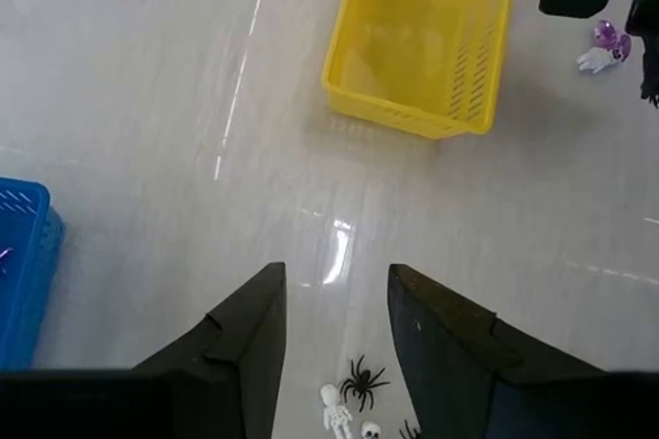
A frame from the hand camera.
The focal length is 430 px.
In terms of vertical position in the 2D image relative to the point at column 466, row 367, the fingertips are further up.
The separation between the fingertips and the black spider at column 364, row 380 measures 203 mm.
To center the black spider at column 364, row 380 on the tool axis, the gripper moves 32 mm right and 151 mm down.
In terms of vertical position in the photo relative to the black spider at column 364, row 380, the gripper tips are further up.
